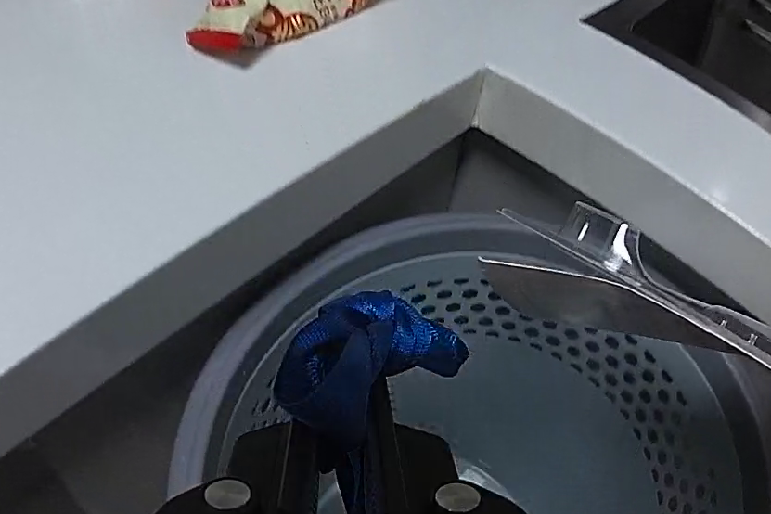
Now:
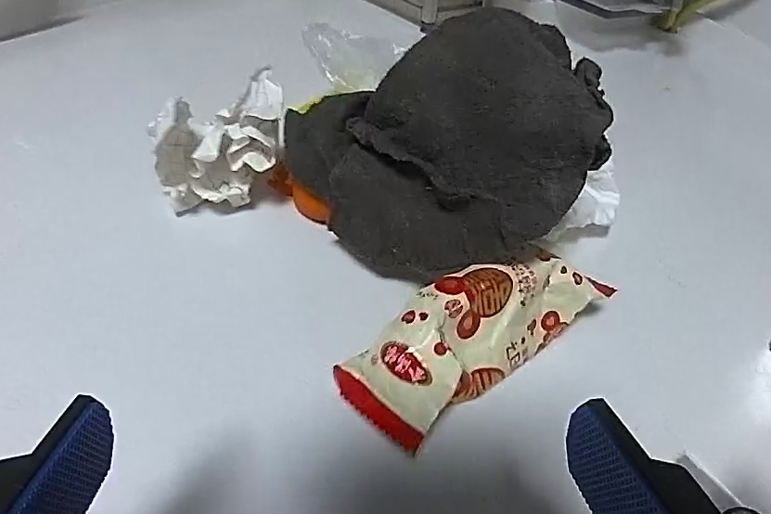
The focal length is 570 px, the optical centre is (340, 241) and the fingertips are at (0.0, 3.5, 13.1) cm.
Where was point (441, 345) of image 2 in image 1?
out of view
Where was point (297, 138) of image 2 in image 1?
out of view
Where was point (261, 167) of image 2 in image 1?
out of view
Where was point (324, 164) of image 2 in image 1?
out of view
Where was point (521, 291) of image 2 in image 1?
out of view
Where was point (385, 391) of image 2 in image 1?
[215, 21]
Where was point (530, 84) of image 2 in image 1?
out of view
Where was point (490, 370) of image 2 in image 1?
[302, 15]
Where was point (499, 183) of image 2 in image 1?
out of view
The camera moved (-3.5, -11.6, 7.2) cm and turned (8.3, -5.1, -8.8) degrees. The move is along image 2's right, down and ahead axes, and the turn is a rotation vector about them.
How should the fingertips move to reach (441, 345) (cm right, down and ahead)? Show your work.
In image 1: out of view, so can't triangulate
Depth by eye ≈ 17.9 cm
Right of the camera = (x - centre x) * depth / focal length = (441 - 340) * 17.9 / 570 = 3.2 cm
Down from the camera = (y - centre y) * depth / focal length = (345 - 241) * 17.9 / 570 = 3.3 cm
Offset = (right, down, depth) - fingertips = (3.2, 3.3, 17.9) - (0.0, 3.5, 13.1) = (3.2, -0.2, 4.8) cm
Between the fingers? no
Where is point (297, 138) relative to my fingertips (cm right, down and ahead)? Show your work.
In image 1: out of view, so can't triangulate
Depth by eye ≈ 23.2 cm
Right of the camera = (x - centre x) * depth / focal length = (297 - 340) * 23.2 / 570 = -1.8 cm
Down from the camera = (y - centre y) * depth / focal length = (138 - 241) * 23.2 / 570 = -4.2 cm
Offset = (right, down, depth) - fingertips = (-1.8, -4.2, 23.2) - (0.0, 3.5, 13.1) = (-1.8, -7.7, 10.1) cm
Between the fingers? no
